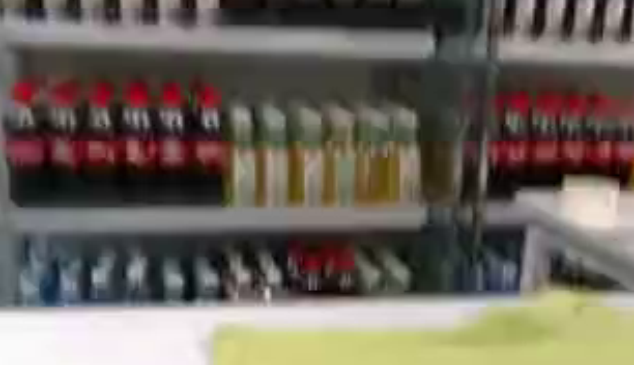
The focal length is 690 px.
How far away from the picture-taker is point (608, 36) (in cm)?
161.4

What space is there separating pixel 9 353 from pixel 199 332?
17.1 centimetres

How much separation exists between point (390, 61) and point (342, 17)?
0.860 ft

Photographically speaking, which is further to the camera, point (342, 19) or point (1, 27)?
point (342, 19)

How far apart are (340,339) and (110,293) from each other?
2.822ft

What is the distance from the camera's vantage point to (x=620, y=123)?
5.361 ft

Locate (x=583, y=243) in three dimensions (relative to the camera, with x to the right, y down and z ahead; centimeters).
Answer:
(46.0, 10.8, 119.7)

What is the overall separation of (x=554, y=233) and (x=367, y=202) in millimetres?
395

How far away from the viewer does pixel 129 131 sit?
137.2 cm

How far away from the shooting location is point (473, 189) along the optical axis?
1.433m

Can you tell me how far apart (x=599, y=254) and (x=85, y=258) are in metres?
1.072

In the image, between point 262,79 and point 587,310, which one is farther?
point 262,79

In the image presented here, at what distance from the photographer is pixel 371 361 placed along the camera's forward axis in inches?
23.46

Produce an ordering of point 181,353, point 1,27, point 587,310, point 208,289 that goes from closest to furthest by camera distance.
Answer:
1. point 181,353
2. point 587,310
3. point 1,27
4. point 208,289

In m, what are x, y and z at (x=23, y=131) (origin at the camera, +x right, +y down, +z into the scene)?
(-0.576, -0.098, 1.329)

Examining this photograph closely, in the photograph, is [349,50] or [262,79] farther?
[262,79]

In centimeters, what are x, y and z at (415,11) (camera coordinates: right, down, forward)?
(21.0, -36.5, 151.3)

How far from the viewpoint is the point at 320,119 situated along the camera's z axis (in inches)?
57.87

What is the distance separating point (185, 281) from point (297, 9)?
0.622m

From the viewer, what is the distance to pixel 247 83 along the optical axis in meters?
1.713

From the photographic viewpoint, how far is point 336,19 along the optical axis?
1.479 metres

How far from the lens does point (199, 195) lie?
56.73 inches

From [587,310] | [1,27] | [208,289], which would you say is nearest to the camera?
[587,310]
